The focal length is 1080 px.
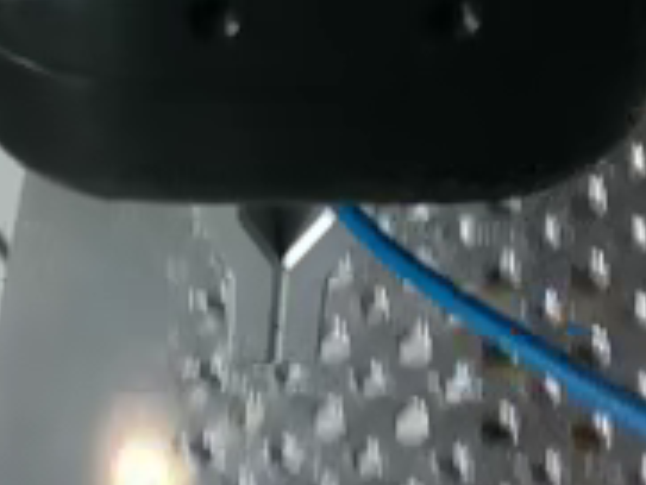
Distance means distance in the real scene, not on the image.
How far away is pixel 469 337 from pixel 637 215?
0.165 feet

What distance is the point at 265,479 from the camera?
262mm

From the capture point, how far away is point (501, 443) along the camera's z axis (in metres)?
0.259

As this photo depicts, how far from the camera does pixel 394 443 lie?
262 mm

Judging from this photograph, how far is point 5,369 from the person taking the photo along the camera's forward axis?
0.281 m

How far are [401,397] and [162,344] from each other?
0.063m

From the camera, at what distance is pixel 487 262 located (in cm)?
27.6

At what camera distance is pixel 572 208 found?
10.99 inches

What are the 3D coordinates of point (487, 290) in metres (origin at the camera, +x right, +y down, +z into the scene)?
(0.040, 0.012, 0.274)

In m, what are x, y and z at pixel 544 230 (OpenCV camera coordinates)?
(0.054, -0.003, 0.278)

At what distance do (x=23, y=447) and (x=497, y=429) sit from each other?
11.9cm

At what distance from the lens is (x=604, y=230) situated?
0.905ft

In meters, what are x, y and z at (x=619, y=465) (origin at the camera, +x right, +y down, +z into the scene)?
(0.066, 0.051, 0.254)

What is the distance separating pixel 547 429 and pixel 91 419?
0.112 metres

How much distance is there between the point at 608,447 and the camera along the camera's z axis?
10.09 inches

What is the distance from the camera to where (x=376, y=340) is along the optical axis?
0.272m
